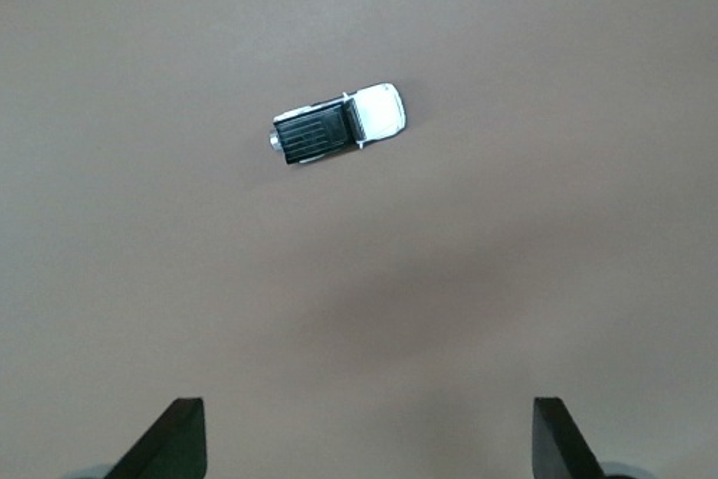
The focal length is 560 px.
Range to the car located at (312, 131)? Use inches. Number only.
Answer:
21.2
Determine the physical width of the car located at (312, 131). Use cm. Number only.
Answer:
4.9
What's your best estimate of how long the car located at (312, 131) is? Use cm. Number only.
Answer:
13.4
